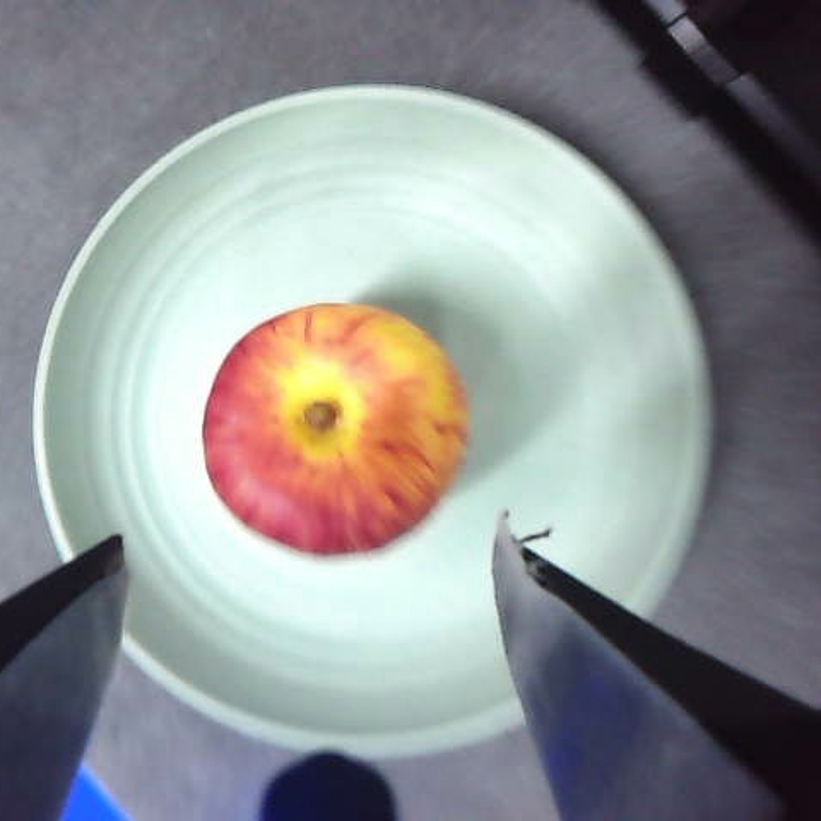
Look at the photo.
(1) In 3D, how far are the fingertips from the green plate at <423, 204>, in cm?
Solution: 13.9 cm
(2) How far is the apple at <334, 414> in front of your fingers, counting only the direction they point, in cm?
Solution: 5.8 cm
